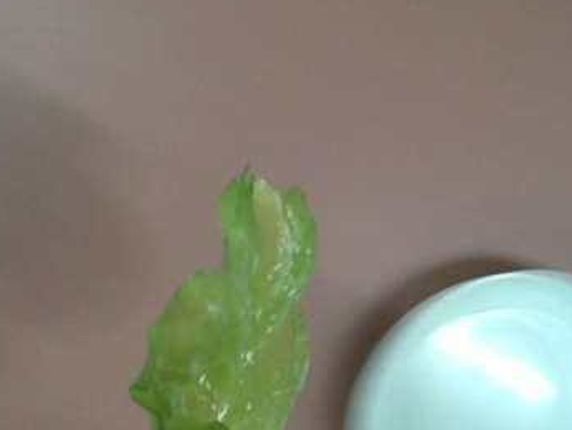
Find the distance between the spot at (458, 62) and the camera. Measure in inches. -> Around 15.7 inches.
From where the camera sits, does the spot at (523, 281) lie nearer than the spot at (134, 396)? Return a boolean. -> false
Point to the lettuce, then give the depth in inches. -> (232, 334), 6.2 inches
